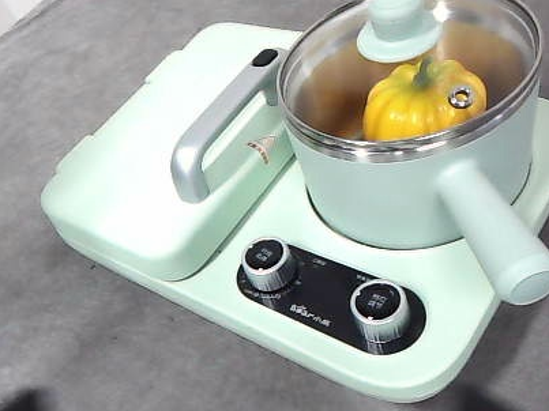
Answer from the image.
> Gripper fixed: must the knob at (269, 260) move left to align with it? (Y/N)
Y.
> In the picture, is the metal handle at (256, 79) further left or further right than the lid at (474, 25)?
Left.
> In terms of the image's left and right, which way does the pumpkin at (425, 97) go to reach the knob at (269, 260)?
Left.
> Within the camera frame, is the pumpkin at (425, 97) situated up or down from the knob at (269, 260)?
Up.
